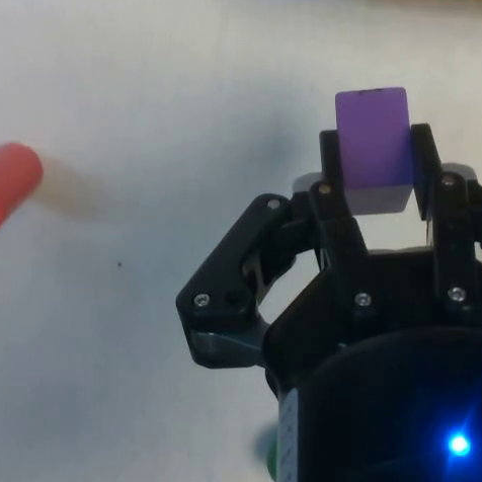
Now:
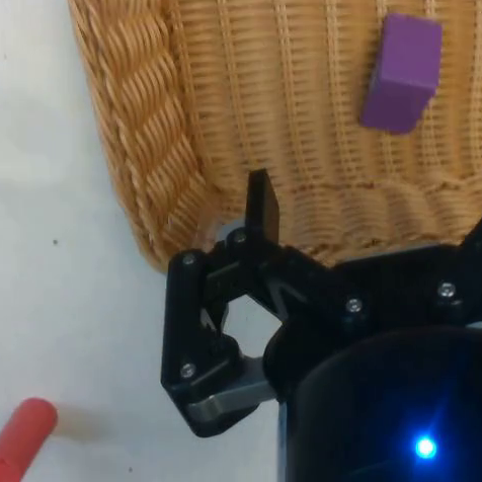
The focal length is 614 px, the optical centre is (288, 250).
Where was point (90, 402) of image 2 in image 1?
[89, 165]
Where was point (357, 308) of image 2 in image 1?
moved
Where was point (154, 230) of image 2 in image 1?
out of view
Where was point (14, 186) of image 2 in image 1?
out of view
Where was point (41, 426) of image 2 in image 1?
[26, 175]
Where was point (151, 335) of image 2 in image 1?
[187, 88]
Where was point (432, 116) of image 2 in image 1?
out of view
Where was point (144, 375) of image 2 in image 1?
[165, 140]
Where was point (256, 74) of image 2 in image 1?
out of view
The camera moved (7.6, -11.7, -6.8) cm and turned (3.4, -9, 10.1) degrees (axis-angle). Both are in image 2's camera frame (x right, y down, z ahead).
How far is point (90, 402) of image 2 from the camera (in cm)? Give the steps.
Same point in image 1: (89, 165)
Lens distortion: small
Without the rotation = (89, 165) rotated by (-3.4, 9, -10.1) degrees = (183, 231)
Disparity in y = 231 - 402 = -171 px
Pixels from centre = 231 - 250 = -19 px
Depth = (focal length * move down - pixels from centre * move ahead) / disparity = (614 * (-11.7) - (-19) * (-6.8)) / (-171) = (-7183.8 - 129.2) / (-171) = -7313 / (-171) = 42.8 cm
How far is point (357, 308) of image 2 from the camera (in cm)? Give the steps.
Same point in image 1: it moved, so can't triangulate
Estimated depth ≈ 13.5 cm
